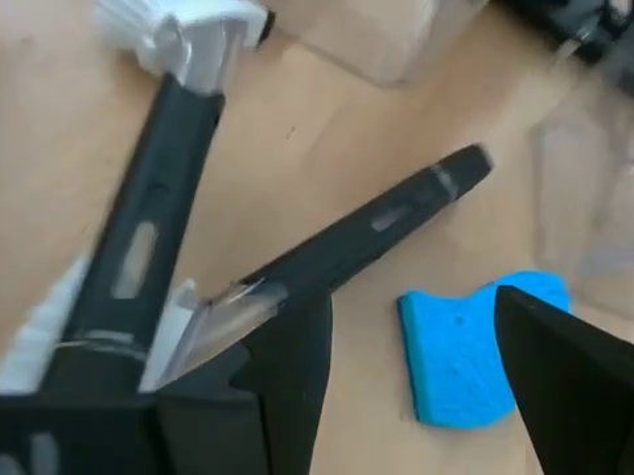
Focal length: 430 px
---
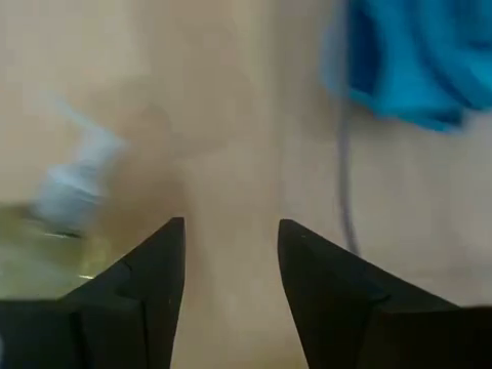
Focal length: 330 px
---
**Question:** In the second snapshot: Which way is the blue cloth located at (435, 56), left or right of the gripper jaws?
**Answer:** right

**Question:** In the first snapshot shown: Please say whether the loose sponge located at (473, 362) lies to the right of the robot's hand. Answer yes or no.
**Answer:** Yes.

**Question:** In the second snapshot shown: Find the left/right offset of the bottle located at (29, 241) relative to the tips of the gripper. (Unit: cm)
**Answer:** left: 10.2

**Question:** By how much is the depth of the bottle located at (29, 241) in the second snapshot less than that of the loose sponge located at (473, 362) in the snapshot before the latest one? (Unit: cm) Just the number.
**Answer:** 5.4

